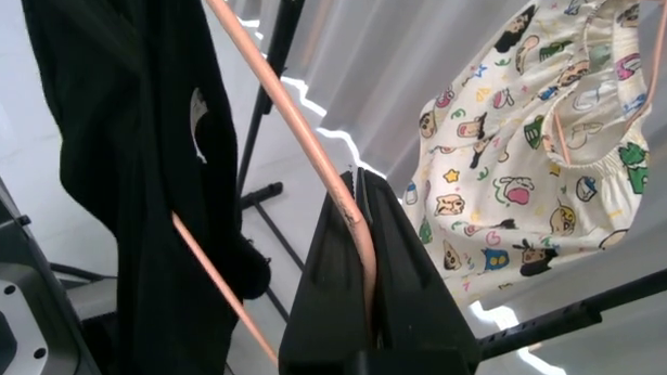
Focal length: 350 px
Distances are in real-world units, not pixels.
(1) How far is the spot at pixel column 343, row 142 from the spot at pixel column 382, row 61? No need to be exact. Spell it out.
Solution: Forty-two centimetres.
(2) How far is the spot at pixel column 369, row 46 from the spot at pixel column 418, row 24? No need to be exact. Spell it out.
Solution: Twenty-two centimetres.
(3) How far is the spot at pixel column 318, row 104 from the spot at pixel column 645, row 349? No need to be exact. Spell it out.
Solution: One hundred thirty-nine centimetres.
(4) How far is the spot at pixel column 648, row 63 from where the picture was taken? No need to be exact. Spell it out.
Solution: Thirty-four centimetres.
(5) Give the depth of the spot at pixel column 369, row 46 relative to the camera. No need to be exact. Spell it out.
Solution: One hundred twenty-five centimetres.
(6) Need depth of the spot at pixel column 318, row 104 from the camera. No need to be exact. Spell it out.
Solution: One hundred sixty-two centimetres.
